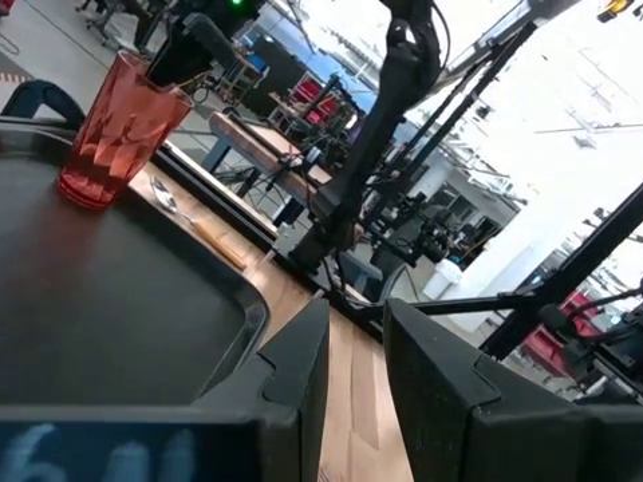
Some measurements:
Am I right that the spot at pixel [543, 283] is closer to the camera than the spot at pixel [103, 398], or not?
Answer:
No.
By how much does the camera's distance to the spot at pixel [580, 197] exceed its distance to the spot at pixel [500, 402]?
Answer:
4.34 meters.
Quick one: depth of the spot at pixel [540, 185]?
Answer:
4.80 meters.
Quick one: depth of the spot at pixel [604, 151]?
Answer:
4.39 meters.
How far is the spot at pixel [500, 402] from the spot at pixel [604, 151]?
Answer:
5.27 meters.
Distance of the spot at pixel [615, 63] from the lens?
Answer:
3.89 meters.
